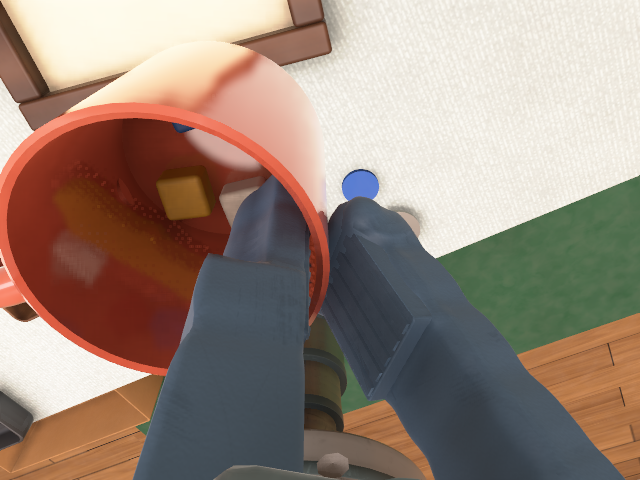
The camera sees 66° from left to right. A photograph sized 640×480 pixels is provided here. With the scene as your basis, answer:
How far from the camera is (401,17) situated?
0.330 meters

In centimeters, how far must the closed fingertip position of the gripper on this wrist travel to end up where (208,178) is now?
4.1

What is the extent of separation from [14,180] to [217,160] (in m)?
0.075

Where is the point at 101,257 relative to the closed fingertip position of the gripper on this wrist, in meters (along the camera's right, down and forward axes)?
(-0.058, 0.013, -0.005)

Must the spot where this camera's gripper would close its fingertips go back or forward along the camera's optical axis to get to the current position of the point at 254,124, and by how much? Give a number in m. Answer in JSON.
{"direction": "back", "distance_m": 0.047}

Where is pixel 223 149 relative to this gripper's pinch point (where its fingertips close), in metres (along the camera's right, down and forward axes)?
(-0.026, -0.023, 0.017)

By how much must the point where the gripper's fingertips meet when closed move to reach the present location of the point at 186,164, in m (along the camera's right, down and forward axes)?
(-0.040, -0.019, 0.021)

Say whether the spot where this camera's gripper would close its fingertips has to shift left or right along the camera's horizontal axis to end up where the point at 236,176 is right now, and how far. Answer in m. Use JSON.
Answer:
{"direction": "left", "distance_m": 0.023}

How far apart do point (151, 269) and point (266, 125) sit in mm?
75

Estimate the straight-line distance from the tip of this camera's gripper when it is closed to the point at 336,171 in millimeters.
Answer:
247

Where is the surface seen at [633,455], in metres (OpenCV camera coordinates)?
(1.230, 0.846, 1.919)

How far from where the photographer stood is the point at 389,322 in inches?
4.30

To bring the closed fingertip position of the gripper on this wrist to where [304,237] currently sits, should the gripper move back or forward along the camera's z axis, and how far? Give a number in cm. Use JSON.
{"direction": "back", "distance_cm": 4.1}

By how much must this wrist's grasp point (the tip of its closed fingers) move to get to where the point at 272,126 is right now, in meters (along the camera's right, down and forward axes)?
(-0.004, -0.018, -0.041)

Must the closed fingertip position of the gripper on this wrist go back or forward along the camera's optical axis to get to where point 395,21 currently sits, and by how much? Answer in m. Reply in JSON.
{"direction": "forward", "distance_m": 0.181}

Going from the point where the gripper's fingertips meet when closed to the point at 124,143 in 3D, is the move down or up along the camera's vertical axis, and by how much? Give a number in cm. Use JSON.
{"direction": "up", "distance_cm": 2.5}

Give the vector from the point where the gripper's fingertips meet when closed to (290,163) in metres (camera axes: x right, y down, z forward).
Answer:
(0.000, -0.008, -0.047)

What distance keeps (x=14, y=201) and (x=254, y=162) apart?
0.079 m

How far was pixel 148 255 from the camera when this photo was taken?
16.2 centimetres

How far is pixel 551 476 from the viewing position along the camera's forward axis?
0.259ft
